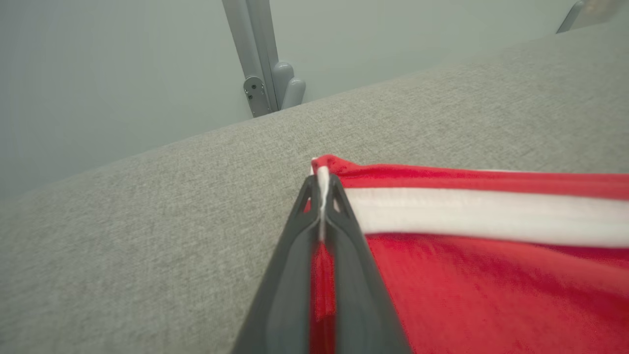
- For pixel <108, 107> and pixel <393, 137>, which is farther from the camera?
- Pixel <108, 107>.
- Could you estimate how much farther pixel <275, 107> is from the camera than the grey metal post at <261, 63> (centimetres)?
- 6.8 centimetres.
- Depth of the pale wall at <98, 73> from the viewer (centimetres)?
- 33.1 centimetres.
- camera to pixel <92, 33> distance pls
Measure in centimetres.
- 29.7 centimetres.
